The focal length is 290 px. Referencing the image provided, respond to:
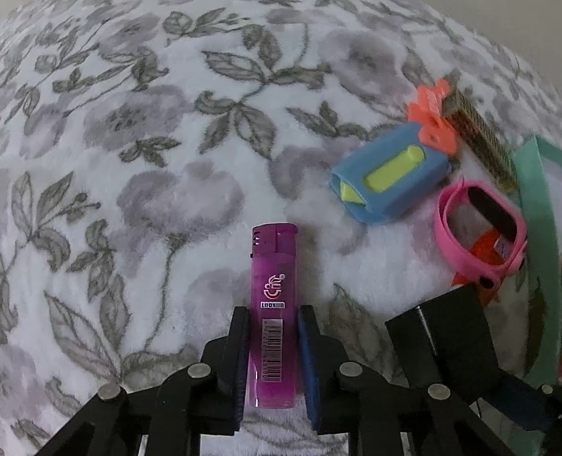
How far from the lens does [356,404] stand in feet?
0.22

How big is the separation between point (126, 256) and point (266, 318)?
0.08 meters

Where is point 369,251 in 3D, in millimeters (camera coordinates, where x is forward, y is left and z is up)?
(142, -45, -12)

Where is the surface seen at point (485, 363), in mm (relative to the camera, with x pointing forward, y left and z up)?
(94, -89, -57)

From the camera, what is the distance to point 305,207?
0.15m

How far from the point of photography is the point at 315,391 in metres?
0.07

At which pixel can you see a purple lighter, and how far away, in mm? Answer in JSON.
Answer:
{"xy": [273, 301], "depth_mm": 117}

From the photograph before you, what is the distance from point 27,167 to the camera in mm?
145

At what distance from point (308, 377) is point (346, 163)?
0.328ft

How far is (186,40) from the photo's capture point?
0.19m

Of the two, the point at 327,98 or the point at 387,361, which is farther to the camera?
the point at 327,98

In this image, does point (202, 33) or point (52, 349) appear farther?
point (202, 33)

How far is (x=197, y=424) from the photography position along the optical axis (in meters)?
0.06

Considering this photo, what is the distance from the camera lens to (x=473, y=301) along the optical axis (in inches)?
4.13

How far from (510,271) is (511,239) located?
0.88 inches

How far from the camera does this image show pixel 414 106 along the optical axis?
0.557 ft

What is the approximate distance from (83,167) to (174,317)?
0.360ft

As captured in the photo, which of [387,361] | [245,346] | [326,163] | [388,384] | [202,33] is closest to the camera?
[388,384]
